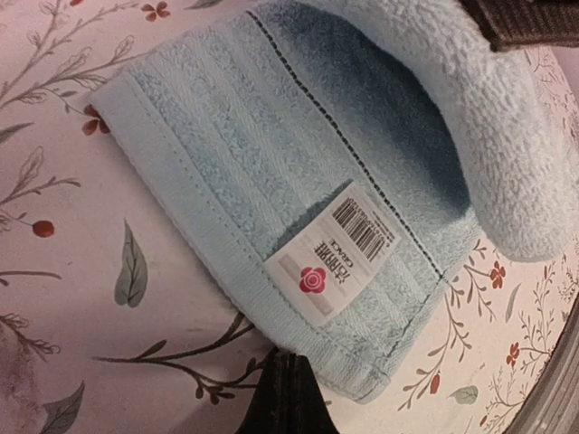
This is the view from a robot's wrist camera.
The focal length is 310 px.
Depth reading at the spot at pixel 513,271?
0.163 metres
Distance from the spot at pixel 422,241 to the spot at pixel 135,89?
0.130 metres
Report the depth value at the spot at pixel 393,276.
0.118 metres
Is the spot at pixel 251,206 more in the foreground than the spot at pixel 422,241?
yes
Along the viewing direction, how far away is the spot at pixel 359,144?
0.122 metres
